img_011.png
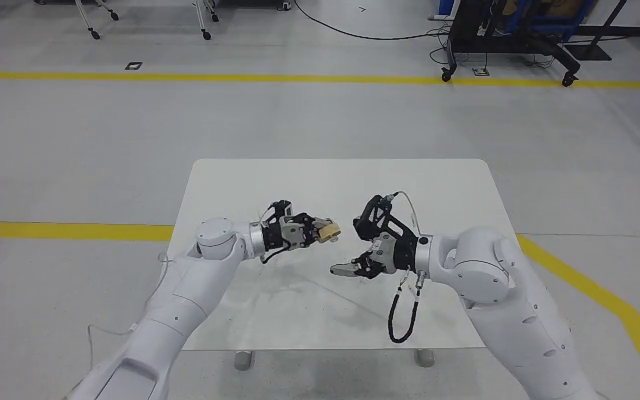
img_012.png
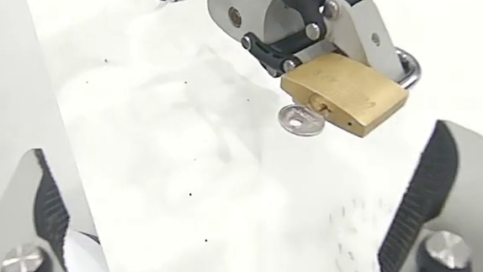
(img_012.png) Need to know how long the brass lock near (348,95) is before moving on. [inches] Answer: 1.9 inches
